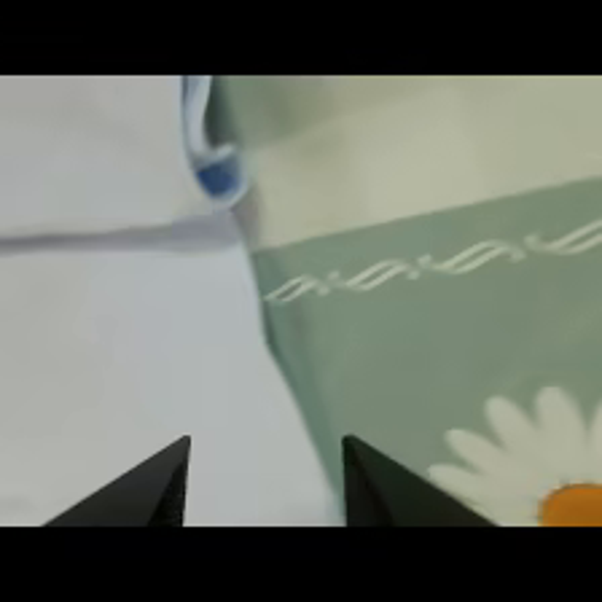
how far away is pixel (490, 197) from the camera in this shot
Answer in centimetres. 21.6 cm
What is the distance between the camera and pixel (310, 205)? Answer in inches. 9.6 in
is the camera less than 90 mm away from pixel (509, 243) nope
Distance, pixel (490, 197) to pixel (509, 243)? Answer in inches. 0.7 in
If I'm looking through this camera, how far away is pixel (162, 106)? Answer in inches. 9.7 in
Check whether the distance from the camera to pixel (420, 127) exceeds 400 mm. nope
